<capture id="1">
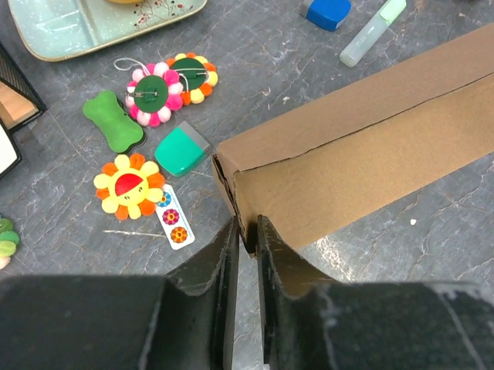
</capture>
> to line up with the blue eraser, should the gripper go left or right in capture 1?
right
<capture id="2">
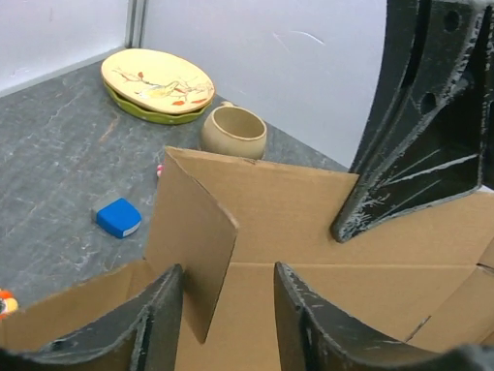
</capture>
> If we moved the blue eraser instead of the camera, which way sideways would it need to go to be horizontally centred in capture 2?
right
